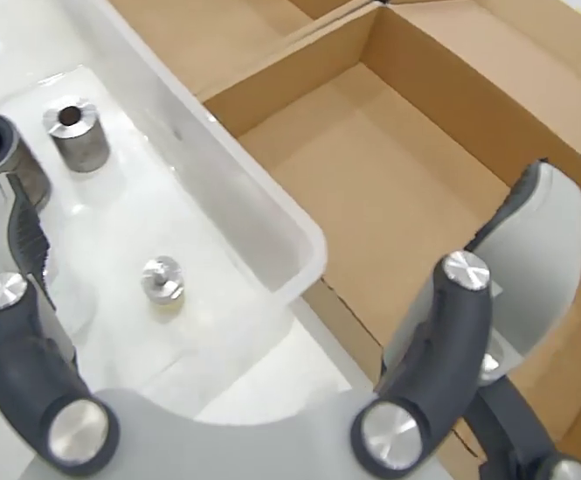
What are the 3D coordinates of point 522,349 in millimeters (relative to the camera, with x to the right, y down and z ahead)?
(48, 22, 95)

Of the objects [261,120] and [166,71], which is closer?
[166,71]

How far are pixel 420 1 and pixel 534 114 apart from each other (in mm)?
162

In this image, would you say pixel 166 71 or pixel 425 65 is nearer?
pixel 166 71

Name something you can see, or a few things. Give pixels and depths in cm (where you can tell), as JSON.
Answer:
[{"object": "grey metal cylinder", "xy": [77, 135], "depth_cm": 27.4}, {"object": "small silver stud", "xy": [162, 279], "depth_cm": 25.4}, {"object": "clear plastic tray", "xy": [121, 31]}]

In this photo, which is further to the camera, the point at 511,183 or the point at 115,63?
the point at 511,183

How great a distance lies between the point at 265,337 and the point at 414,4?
327mm

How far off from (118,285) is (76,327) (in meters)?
0.036

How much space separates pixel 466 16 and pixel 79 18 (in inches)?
15.21

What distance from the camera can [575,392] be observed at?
31.9cm

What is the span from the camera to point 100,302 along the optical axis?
288 mm

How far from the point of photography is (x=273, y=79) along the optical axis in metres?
0.319

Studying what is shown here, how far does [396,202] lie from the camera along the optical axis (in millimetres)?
351

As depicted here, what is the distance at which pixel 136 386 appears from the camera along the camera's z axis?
10.89 inches

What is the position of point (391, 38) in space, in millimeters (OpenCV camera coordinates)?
(93, -182, 361)

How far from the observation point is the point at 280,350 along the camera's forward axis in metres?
0.297

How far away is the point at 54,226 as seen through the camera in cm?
29.9

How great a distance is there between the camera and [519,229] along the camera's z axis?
9.0cm
